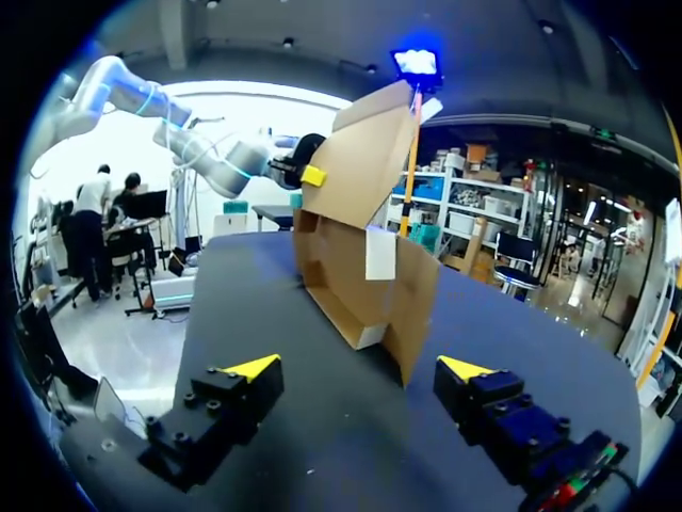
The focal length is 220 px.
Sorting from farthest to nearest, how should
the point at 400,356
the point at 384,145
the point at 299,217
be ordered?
the point at 299,217
the point at 400,356
the point at 384,145

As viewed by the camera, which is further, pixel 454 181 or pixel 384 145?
pixel 454 181

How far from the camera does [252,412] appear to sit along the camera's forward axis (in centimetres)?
6.9

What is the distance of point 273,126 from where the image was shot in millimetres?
2532

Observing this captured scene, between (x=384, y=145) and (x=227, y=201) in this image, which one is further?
(x=227, y=201)

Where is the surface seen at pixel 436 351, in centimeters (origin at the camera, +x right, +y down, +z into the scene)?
(10.5, 10.1, 26.9)

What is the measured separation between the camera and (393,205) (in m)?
3.70

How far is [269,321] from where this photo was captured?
285 mm

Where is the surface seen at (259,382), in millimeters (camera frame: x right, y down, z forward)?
(-42, 47, 82)

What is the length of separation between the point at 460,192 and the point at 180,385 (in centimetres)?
318.8

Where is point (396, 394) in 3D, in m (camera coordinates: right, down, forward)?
(0.040, 0.119, 0.197)

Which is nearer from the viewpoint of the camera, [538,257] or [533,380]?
[533,380]

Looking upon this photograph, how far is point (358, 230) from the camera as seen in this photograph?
11.00 inches

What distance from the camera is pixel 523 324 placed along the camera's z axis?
35.4cm

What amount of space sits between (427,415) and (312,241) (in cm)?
33.8

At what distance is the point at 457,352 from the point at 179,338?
5.370 feet

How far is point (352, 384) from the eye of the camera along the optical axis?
204mm

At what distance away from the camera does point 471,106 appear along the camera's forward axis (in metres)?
2.23

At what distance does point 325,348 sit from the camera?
0.830ft

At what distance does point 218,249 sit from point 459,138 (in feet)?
12.34

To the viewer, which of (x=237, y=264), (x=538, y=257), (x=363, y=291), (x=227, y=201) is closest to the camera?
(x=363, y=291)

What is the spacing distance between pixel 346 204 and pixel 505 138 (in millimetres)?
3454

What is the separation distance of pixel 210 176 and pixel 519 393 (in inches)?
25.81
